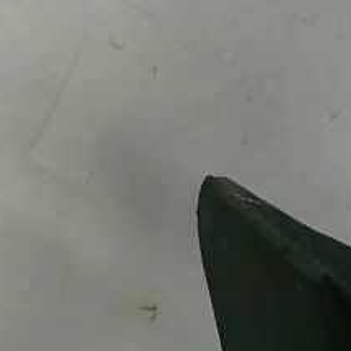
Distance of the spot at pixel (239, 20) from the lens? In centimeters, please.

about 27.6 centimeters

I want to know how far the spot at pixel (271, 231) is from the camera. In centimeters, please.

about 11.0 centimeters

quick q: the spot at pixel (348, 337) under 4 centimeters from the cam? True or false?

false

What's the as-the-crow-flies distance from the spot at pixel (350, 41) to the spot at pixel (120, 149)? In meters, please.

about 0.107 meters

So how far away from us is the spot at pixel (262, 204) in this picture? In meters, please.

about 0.125 meters

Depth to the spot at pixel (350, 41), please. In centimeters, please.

about 28.7 centimeters

